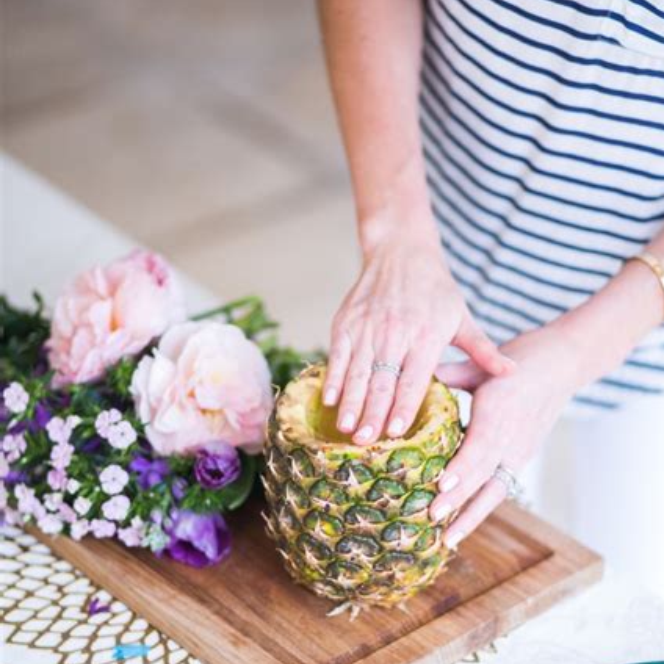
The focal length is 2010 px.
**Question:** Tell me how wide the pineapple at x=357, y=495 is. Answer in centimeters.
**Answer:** About 13.0 centimeters, judging by the image.

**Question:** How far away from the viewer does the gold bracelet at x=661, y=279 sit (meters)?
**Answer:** About 1.464 meters from the camera.

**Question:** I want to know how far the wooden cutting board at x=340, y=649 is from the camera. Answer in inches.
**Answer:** About 52.7 inches.

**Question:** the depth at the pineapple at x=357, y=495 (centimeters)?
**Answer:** It's about 129.4 centimeters away.

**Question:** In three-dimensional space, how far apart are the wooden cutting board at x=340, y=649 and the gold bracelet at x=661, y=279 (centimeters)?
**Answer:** ~36.8 centimeters

